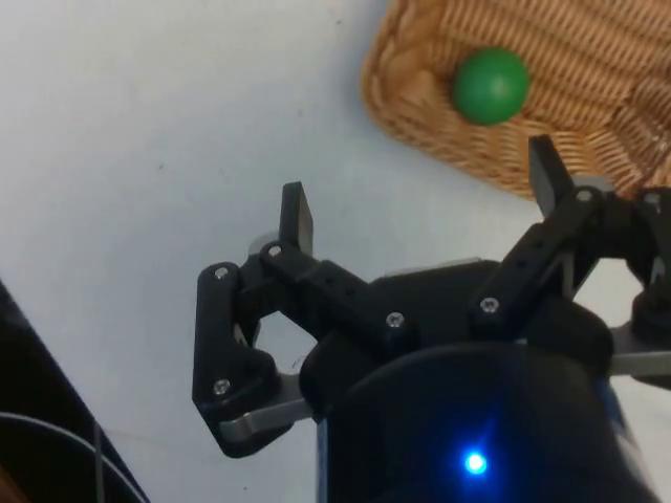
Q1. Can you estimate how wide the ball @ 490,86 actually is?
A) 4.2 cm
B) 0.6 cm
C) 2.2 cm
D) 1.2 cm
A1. A

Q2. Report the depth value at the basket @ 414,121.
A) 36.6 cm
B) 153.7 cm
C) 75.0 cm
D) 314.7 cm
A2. A

